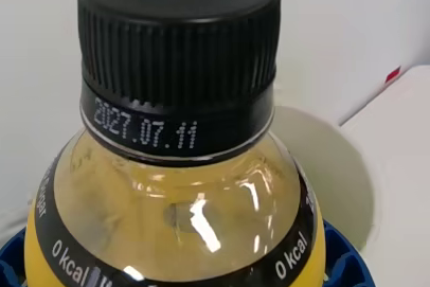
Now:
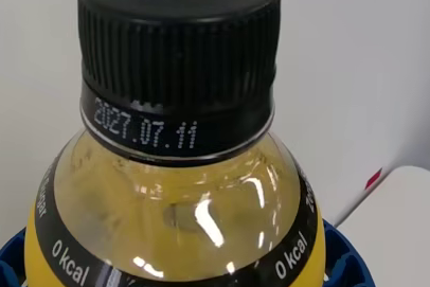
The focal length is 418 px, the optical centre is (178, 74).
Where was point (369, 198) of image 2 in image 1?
[387, 90]
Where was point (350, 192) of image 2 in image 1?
[369, 82]
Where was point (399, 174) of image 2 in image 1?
[414, 72]
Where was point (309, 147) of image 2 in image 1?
[334, 39]
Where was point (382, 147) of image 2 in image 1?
[397, 46]
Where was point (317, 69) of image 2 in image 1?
out of view
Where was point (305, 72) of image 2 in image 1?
out of view
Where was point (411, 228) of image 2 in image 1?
[419, 109]
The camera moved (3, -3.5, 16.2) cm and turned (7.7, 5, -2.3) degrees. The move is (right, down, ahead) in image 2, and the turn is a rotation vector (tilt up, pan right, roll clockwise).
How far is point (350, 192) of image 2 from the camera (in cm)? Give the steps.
Same point in image 1: (369, 82)
Lens distortion: small
Corrected for the turn = (369, 82) rotated by (-7.7, -5, 2.3) degrees = (327, 144)
Shift in y = 144 - 192 = -48 px
Pixels from centre = 144 - 74 = 70 px
Depth = (focal length * move down - pixels from centre * move ahead) / shift = (418 * (-3.5) - 70 * 16.2) / (-48) = (-1463 - 1134) / (-48) = -2597 / (-48) = 54.1 cm
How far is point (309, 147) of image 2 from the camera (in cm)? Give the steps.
Same point in image 1: (334, 39)
Lens distortion: small
Corrected for the turn = (334, 39) rotated by (-7.7, -5, 2.3) degrees = (294, 101)
Shift in y = 101 - 147 = -46 px
Pixels from centre = 101 - 74 = 27 px
Depth = (focal length * move down - pixels from centre * move ahead) / shift = (418 * (-3.5) - 27 * 16.2) / (-46) = (-1463 - 437.4) / (-46) = -1900.4 / (-46) = 41.3 cm
